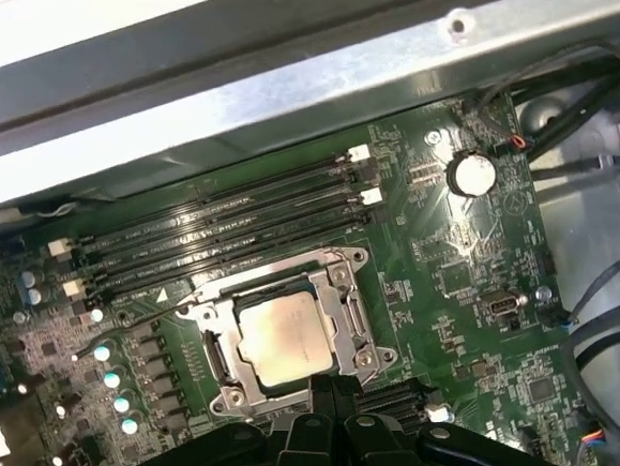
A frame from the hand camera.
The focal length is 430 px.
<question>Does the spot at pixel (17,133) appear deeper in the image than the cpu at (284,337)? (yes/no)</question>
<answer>no</answer>
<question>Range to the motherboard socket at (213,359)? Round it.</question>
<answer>22 cm</answer>
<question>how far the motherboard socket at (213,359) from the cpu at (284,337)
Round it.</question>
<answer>4 cm</answer>
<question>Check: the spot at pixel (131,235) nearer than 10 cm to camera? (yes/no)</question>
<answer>no</answer>
